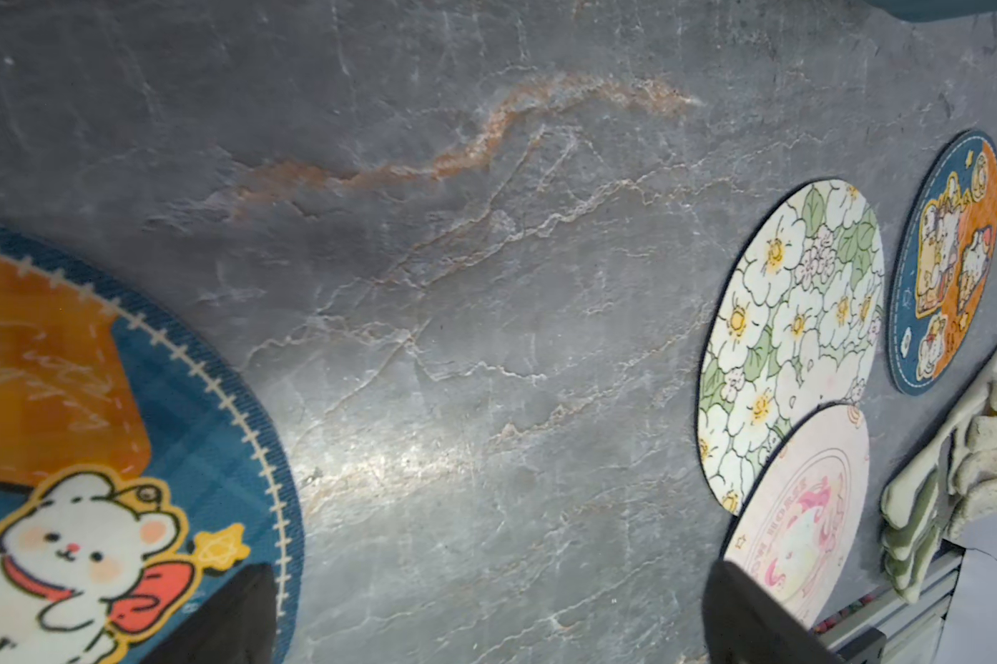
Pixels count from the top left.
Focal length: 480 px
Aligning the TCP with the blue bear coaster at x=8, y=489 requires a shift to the left.
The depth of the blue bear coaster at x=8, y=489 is 11 cm.
